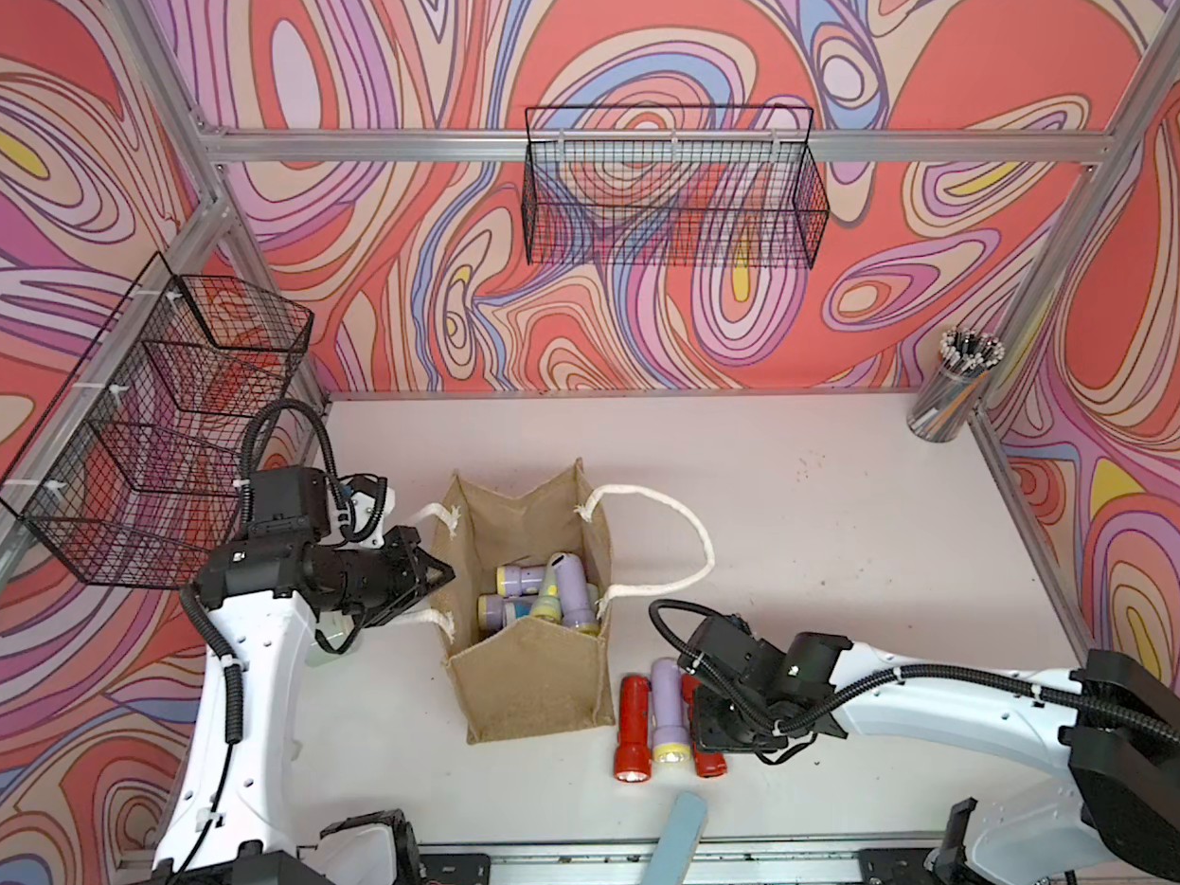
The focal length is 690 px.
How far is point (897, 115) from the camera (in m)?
0.904
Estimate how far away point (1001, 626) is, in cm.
95.7
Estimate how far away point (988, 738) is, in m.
0.490
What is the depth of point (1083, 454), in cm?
99.8
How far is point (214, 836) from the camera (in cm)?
39.5
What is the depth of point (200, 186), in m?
0.924
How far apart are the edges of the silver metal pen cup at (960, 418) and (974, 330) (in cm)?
13.8
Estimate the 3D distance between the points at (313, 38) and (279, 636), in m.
0.726
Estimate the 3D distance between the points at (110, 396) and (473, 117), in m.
0.543
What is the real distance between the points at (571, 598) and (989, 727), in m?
0.487
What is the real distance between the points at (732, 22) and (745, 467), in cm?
61.5
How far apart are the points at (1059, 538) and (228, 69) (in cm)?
131.0
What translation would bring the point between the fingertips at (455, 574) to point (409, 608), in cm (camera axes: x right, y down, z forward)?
-3.0, 2.3, -6.8
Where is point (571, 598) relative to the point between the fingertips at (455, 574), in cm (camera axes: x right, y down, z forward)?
12.1, 4.4, 9.1
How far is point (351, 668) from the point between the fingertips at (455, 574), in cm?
27.8
